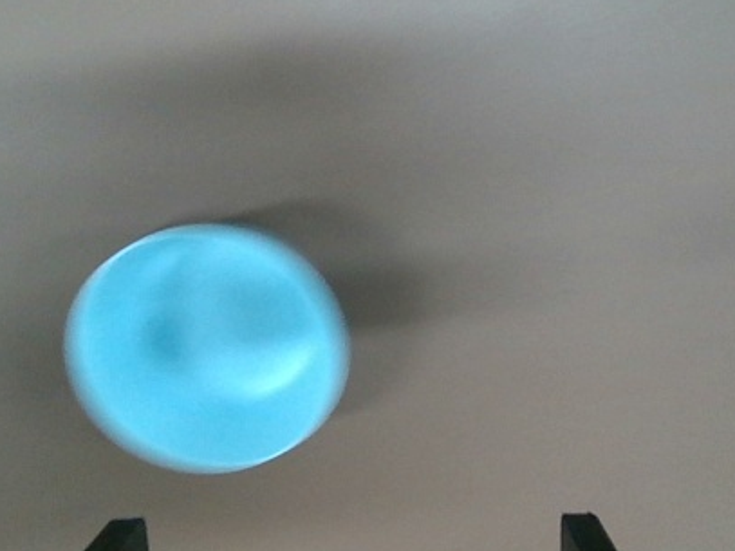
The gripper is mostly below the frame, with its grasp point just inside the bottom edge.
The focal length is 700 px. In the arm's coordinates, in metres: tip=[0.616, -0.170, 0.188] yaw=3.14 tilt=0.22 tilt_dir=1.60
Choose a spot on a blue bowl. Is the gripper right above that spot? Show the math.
Blue bowl: at (206, 338)
Where the gripper would land: (372, 265)
Gap right in the image ≈ -0.086 m
Gap up in the image ≈ -0.038 m
Image right, in the arm's axes = (cos(yaw), sin(yaw)) = (cos(3.14), sin(3.14)) = (-1.000, 0.002)
Image up, in the arm's axes = (-sin(yaw), cos(yaw)) = (-0.002, -1.000)
Move = gap right × image right + gap up × image up = -0.086 × (-1.000, 0.002) + (-0.038) × (-0.002, -1.000) = (0.086, 0.038) m
Target = tip + move = (0.616, -0.170) + (0.086, 0.038) = (0.702, -0.132) m
Distance to move = √(0.086² + 0.038²) = 0.094 m
Lined up (within 0.02 m)? 0.094 ≥ 0.02, so no
